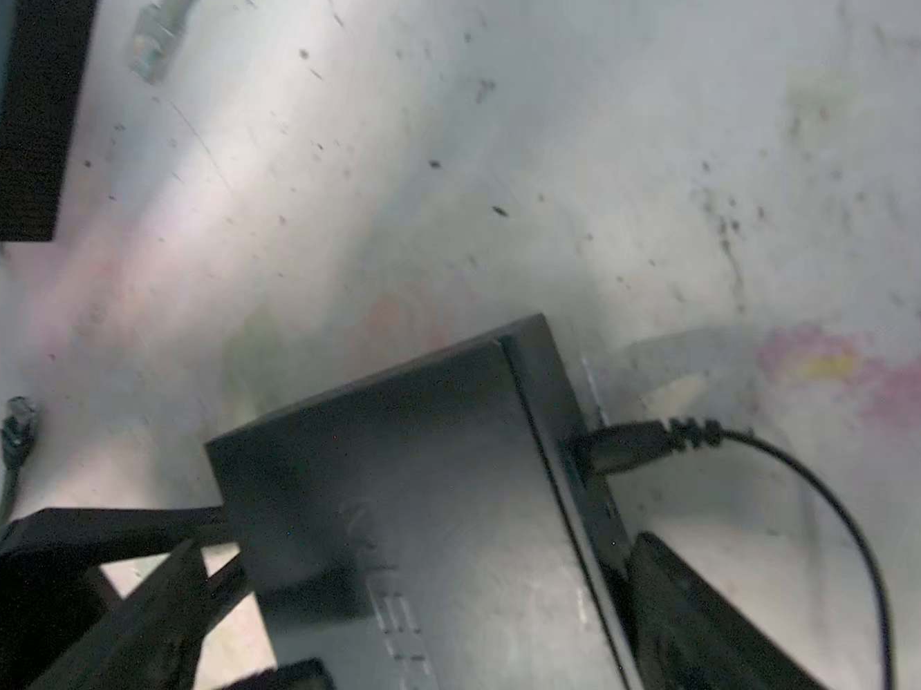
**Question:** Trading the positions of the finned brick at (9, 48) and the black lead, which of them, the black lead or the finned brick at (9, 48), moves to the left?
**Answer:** the black lead

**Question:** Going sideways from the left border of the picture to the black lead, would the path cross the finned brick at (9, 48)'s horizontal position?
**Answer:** yes

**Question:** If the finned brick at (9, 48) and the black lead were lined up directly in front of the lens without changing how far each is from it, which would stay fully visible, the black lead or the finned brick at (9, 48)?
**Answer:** the black lead

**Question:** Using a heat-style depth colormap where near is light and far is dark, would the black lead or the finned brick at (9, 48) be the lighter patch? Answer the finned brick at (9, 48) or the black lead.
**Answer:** the black lead

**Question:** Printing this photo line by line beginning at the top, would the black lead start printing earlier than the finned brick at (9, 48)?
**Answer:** no

